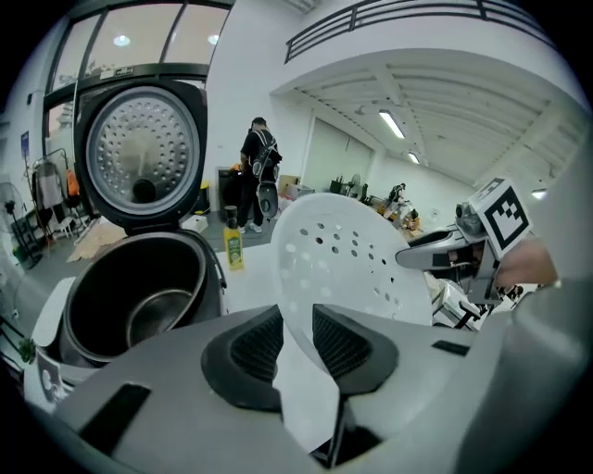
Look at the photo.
Between the white perforated steamer tray near (361, 260) and point (266, 236), the nearer to the camera turns out to be the white perforated steamer tray near (361, 260).
The camera sees point (227, 304) at a depth of 31 cm.
From where the picture was taken, point (173, 206) is about 22 cm away.
Point (252, 157) sits 142 cm from the camera.
From where the picture was taken, point (406, 204) is about 394 cm away.
The range from the camera to point (296, 112) is 242 cm.
The image puts point (233, 115) at a depth of 188 cm.
The distance separating the white perforated steamer tray near (361, 260) and point (406, 204) is roughly 530 cm.
